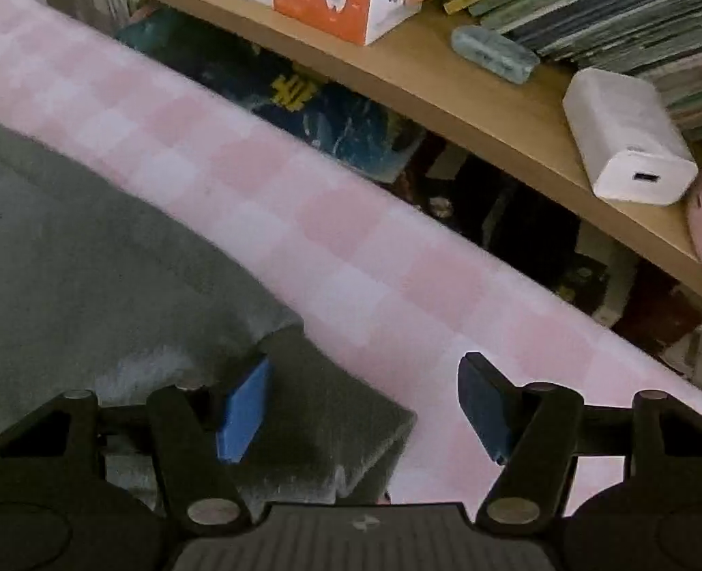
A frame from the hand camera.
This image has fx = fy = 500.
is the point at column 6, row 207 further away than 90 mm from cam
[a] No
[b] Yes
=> [b] Yes
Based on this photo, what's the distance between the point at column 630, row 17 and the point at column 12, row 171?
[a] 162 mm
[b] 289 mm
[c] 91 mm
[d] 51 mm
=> [b] 289 mm
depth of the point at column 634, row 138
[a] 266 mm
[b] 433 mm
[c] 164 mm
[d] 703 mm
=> [c] 164 mm
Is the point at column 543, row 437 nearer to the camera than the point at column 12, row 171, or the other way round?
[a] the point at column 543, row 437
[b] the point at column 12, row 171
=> [a] the point at column 543, row 437
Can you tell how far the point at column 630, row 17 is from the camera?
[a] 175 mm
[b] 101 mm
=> [a] 175 mm
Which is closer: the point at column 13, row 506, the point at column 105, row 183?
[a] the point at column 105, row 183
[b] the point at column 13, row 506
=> [b] the point at column 13, row 506
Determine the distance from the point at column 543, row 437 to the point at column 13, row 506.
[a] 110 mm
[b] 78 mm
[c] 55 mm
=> [b] 78 mm
